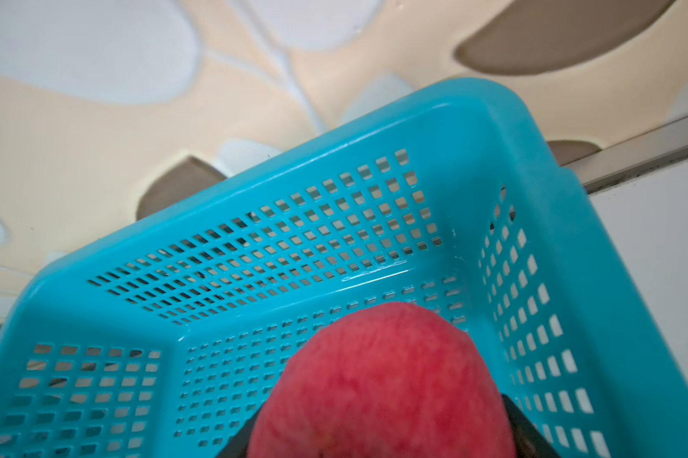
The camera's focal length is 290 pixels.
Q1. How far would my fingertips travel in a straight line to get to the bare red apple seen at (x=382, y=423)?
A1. 34 mm

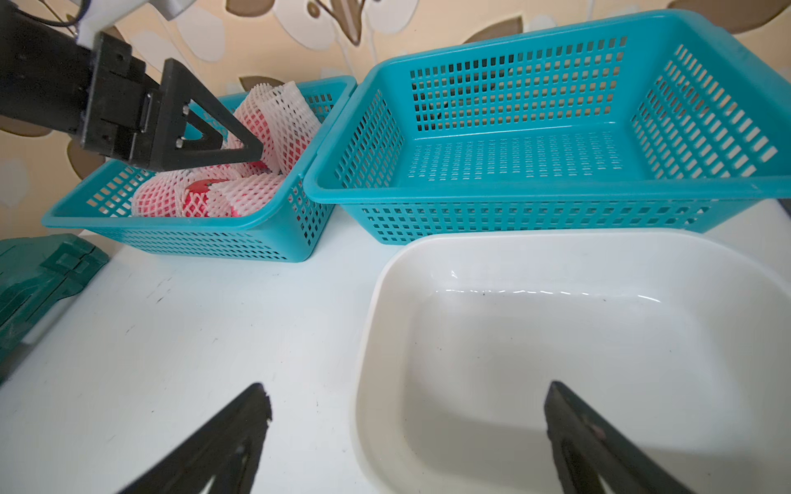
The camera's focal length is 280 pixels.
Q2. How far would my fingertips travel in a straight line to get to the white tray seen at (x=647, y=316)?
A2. 223 mm

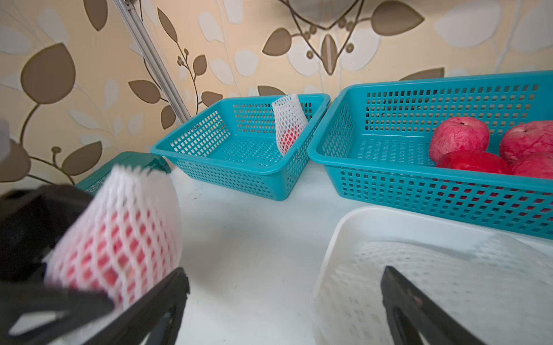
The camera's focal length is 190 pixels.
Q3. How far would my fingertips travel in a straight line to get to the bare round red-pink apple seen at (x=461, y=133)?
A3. 351 mm

